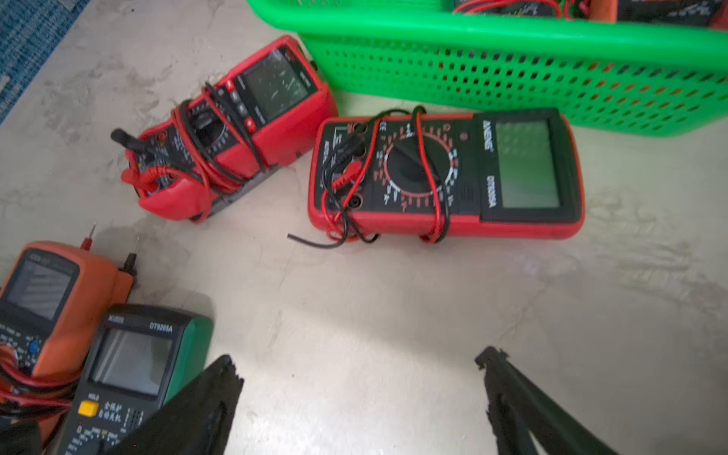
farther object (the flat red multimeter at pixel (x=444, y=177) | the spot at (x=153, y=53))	The spot at (x=153, y=53).
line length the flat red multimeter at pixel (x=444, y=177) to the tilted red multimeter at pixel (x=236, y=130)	16 centimetres.
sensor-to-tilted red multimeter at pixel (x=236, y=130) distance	20 centimetres.
